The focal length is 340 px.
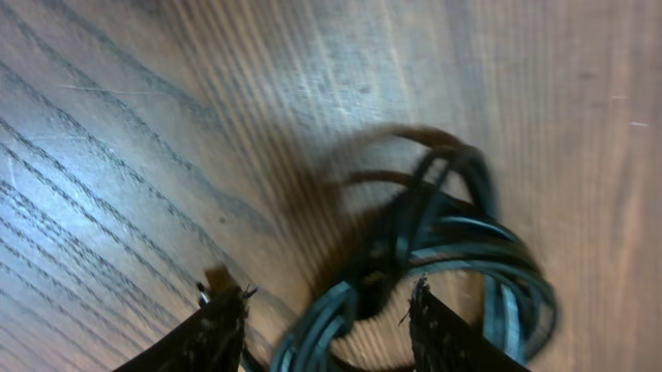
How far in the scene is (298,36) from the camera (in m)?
0.104

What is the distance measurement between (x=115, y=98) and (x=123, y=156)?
0.059ft

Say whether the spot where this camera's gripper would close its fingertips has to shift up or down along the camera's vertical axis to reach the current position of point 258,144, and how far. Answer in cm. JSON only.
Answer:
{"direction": "up", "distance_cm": 4.8}

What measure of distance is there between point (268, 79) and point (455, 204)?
3.43 inches

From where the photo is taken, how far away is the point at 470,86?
0.403ft

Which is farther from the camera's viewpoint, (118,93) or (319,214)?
(319,214)

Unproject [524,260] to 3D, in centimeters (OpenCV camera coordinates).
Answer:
(8.3, 3.2, 14.3)

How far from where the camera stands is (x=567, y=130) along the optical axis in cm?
14.0

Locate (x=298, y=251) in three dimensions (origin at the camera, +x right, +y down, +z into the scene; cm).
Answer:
(-1.3, 2.6, 13.3)

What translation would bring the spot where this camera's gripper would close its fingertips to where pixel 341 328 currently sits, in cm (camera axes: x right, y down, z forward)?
(0.5, 2.5, 4.5)

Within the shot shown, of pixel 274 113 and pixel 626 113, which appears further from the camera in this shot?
pixel 626 113

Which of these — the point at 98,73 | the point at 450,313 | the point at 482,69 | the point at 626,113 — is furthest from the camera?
the point at 626,113

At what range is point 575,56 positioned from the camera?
0.419 feet

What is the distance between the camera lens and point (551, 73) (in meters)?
0.128

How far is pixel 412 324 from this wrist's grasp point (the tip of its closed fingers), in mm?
24

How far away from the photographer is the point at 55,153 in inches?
4.01

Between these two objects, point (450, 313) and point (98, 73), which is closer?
point (450, 313)

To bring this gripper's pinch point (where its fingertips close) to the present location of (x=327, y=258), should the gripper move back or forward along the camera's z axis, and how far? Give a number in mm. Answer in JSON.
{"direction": "forward", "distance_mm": 42}

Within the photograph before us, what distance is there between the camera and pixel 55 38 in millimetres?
92

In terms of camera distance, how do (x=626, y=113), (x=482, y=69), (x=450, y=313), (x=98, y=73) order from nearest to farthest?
(x=450, y=313) < (x=98, y=73) < (x=482, y=69) < (x=626, y=113)

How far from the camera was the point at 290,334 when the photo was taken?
14.7 centimetres

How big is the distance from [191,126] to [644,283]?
249mm

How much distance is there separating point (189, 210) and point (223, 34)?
0.194ft

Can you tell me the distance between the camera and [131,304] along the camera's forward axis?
0.413ft

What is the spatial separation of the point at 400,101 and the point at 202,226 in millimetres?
84

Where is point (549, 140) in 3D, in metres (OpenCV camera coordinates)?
(0.091, -0.019, 0.139)

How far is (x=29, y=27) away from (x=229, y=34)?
0.052 meters
